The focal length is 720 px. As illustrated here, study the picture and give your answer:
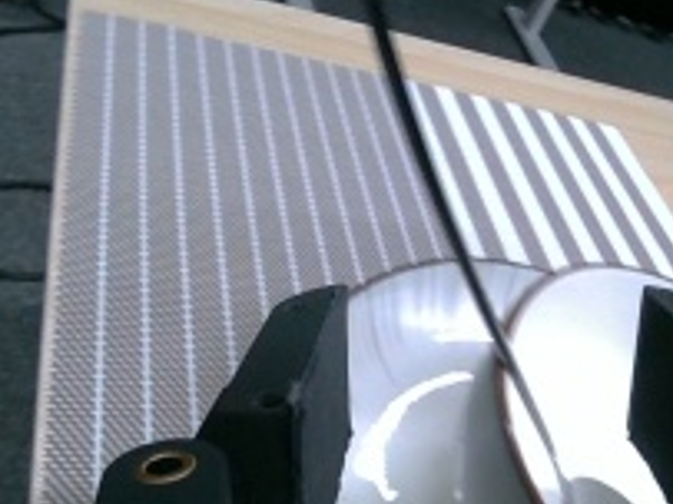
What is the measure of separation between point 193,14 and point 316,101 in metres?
0.076

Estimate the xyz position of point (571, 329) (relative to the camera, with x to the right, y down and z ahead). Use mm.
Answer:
(62, 21, 184)

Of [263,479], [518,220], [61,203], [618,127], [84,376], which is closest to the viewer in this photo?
[263,479]

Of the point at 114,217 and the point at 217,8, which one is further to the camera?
the point at 217,8

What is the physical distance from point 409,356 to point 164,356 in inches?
2.96

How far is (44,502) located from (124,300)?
0.070 metres

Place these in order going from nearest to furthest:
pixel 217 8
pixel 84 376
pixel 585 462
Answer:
pixel 585 462 < pixel 84 376 < pixel 217 8

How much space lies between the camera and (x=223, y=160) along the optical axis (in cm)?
30.0

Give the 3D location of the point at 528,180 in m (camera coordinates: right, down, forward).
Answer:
(0.099, -0.036, 0.362)

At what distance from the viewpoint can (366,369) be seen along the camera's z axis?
0.705ft

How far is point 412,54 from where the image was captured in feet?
1.366

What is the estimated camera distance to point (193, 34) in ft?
1.173

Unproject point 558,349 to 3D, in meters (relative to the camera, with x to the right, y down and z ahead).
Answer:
(0.058, 0.025, 0.181)

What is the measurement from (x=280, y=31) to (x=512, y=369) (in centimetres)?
27.6

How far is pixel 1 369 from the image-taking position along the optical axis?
945mm

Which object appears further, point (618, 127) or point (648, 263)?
point (618, 127)

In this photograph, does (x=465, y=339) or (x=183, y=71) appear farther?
(x=183, y=71)

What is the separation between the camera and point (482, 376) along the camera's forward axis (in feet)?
0.531

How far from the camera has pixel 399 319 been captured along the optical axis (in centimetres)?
22.8

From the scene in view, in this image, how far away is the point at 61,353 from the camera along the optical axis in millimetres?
218

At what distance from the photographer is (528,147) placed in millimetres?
385

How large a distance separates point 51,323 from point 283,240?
8.7cm

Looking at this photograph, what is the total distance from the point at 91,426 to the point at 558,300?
0.132 m
